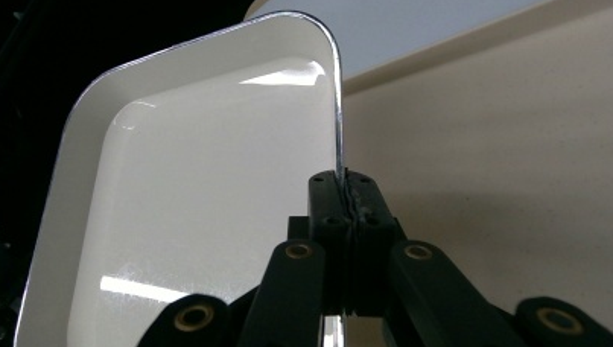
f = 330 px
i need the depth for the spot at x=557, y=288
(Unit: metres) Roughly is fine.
0.11
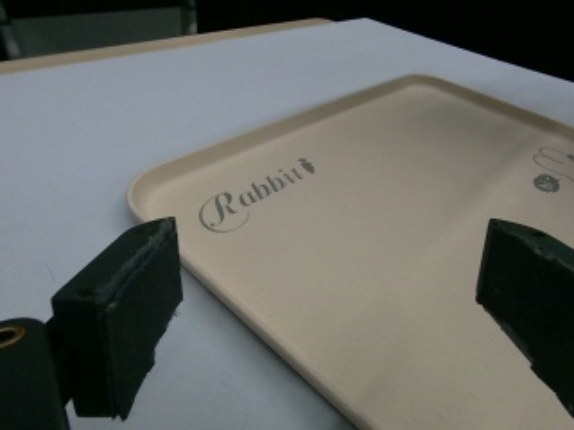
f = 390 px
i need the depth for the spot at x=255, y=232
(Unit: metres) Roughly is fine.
0.23
